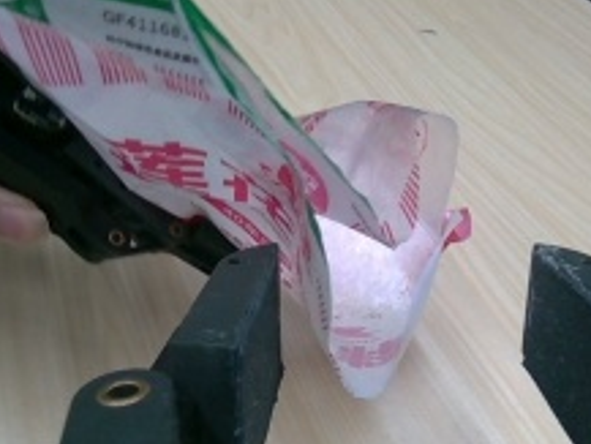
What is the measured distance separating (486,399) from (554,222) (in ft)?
0.46

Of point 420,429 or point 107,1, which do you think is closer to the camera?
point 107,1

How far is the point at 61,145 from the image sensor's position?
0.20 meters

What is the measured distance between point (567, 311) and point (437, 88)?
0.39 m

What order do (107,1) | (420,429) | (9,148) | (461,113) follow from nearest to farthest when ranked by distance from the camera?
1. (107,1)
2. (9,148)
3. (420,429)
4. (461,113)

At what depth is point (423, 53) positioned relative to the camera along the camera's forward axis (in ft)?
1.59

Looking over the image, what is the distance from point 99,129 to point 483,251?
246 millimetres

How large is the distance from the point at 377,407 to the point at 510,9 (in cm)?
44.9

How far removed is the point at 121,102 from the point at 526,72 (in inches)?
16.78

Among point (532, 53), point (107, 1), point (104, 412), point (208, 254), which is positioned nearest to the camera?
point (104, 412)

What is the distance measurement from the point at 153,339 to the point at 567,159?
302 mm

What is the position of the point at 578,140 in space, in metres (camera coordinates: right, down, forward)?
(0.209, -0.061, 0.420)

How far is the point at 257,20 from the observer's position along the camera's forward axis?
497mm

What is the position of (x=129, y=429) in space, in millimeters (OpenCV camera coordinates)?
(-17, 21, 62)

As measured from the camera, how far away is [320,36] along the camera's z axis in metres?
0.49

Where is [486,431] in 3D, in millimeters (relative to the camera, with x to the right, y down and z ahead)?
(86, 95, 255)

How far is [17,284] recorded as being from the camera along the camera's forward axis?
0.974 feet

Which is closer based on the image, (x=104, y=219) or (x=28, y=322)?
(x=104, y=219)

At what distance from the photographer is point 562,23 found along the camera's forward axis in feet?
1.82

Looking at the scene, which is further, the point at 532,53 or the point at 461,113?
the point at 532,53

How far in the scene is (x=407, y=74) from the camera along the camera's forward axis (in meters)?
0.46

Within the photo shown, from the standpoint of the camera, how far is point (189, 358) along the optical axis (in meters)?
0.07

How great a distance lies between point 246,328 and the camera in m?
0.08
